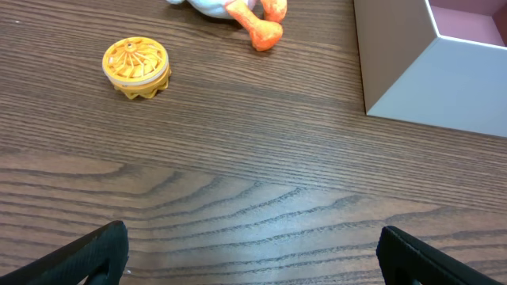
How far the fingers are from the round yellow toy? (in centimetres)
16.9
